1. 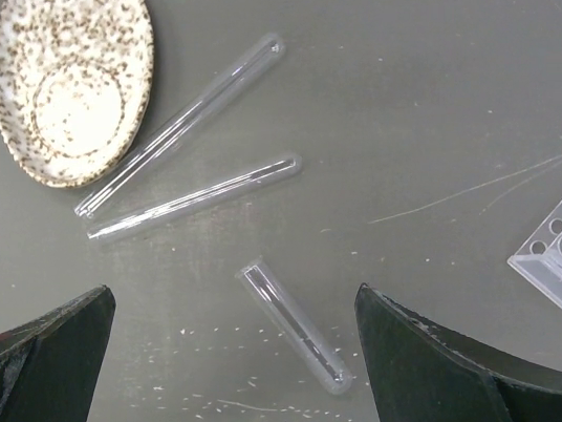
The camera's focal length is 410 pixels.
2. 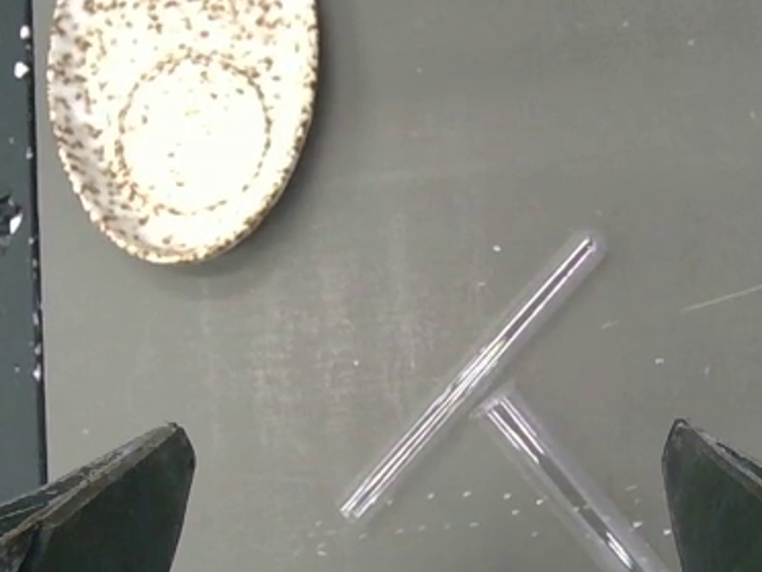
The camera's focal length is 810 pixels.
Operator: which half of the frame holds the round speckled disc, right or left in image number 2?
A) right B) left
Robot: B)
